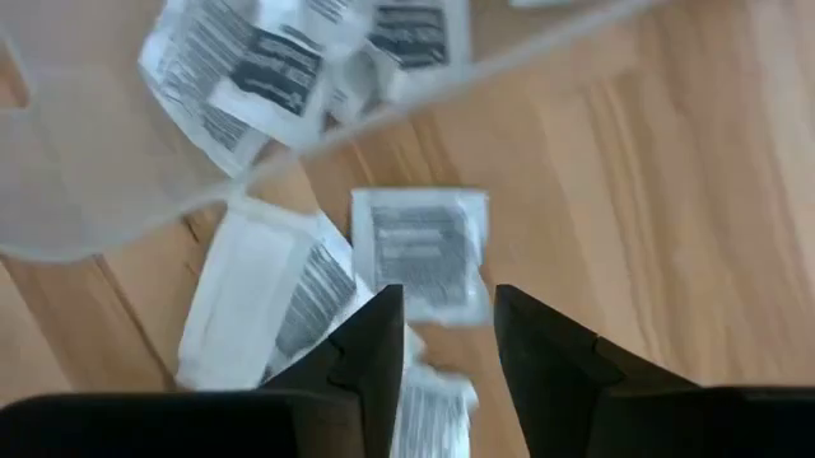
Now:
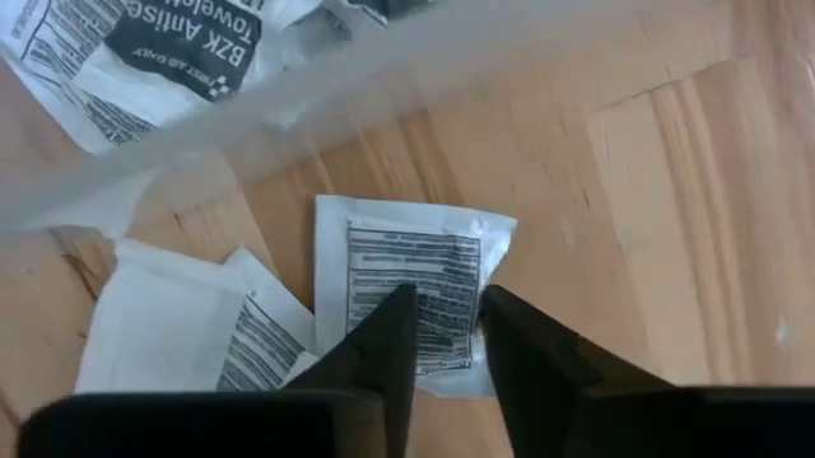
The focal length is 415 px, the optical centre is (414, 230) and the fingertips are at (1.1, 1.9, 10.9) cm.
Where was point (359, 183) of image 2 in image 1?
[384, 165]
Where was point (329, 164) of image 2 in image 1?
[364, 152]
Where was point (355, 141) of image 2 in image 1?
[381, 132]
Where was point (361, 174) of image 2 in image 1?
[386, 158]
